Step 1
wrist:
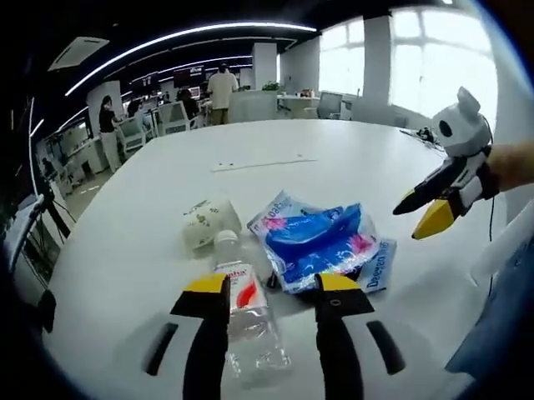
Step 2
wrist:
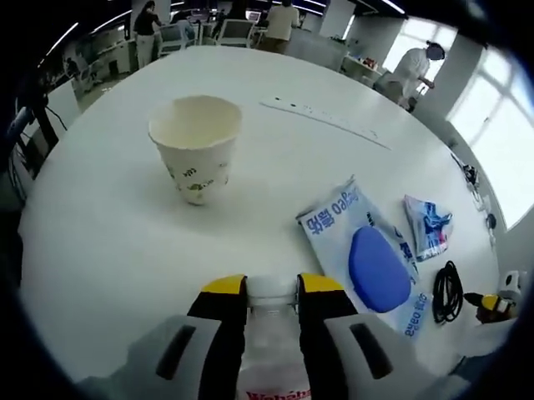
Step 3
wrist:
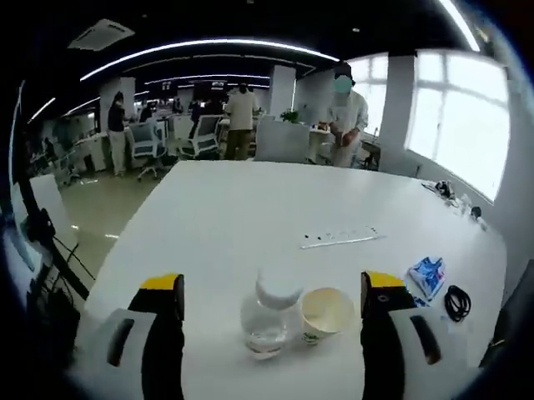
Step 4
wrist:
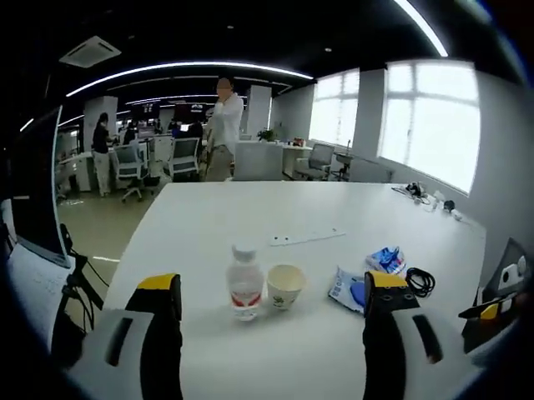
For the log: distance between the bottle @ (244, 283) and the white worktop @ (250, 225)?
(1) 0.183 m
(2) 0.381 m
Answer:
2
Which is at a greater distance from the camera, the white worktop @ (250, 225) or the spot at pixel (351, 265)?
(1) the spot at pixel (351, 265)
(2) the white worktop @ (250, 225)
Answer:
2
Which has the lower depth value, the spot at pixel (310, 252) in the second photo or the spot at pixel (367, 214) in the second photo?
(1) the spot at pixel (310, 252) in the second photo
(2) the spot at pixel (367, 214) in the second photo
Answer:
1
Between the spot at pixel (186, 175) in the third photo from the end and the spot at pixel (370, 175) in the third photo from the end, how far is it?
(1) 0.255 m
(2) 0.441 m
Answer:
1
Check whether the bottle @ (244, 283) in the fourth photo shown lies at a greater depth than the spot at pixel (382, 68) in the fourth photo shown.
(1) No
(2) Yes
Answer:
1
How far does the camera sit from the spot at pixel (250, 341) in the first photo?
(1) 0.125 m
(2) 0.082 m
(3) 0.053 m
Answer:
1
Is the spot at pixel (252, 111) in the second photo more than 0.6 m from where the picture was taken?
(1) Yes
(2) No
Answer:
2
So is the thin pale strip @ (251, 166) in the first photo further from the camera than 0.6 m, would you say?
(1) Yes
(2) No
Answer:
2
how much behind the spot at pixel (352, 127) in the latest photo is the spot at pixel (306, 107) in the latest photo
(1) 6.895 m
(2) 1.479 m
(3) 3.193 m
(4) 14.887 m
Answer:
2
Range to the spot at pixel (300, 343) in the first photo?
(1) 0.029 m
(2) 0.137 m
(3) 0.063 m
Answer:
2
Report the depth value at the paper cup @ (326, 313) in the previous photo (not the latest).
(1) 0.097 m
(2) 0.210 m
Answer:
2
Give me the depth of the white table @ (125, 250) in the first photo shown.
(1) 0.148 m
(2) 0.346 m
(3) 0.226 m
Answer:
3
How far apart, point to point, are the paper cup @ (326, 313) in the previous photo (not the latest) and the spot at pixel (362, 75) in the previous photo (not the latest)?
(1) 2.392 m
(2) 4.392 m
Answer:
2
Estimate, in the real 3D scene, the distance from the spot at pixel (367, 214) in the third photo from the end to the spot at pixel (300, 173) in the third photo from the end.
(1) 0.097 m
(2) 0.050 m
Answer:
1
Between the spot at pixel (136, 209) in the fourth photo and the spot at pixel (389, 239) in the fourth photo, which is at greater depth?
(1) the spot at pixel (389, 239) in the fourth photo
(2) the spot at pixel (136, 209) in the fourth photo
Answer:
2
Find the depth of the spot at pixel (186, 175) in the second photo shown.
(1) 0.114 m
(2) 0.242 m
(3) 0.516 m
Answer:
1
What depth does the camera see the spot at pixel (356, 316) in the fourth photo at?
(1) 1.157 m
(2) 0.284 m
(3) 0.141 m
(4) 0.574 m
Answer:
2
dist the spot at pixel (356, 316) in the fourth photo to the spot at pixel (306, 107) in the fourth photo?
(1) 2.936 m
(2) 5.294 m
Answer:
2
